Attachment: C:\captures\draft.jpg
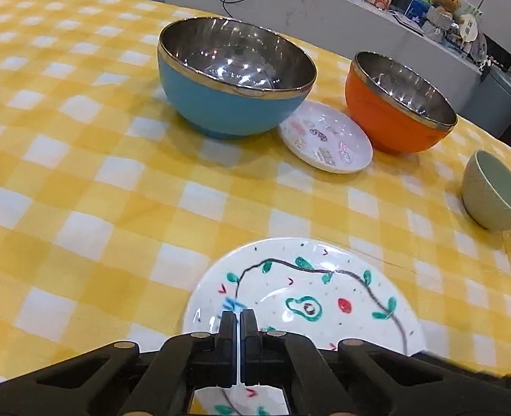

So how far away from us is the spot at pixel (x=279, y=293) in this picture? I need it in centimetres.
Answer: 20.2 centimeters
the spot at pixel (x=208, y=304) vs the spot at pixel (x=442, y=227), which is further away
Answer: the spot at pixel (x=442, y=227)
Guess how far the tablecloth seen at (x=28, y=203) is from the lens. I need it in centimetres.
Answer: 19.4 centimeters
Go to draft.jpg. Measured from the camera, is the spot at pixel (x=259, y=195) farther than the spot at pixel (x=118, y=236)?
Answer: yes
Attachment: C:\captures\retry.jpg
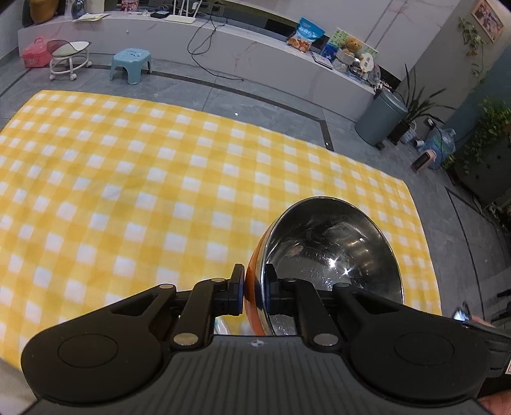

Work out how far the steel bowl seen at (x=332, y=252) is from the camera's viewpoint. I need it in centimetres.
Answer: 18.1 centimeters
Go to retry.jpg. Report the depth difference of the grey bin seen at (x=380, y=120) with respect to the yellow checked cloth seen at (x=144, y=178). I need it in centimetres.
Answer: 103.8 centimeters
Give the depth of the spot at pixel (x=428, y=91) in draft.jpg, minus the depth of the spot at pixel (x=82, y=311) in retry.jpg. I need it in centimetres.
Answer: 12.8 centimeters
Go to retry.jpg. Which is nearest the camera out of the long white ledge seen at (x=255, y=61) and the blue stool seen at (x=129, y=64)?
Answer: the blue stool
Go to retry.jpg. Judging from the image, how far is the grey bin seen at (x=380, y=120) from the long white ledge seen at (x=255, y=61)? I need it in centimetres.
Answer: 94.0 centimeters
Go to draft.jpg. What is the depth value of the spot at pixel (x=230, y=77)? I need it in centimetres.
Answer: 28.7 centimeters
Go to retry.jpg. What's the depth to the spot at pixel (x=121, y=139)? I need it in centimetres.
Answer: 39.1 centimeters
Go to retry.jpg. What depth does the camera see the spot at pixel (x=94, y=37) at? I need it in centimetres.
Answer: 105.8 centimeters
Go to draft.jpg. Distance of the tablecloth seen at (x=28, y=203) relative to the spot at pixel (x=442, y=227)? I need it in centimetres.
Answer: 34.9 centimeters
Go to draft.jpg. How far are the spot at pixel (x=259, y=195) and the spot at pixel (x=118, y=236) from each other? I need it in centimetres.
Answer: 10.6 centimeters
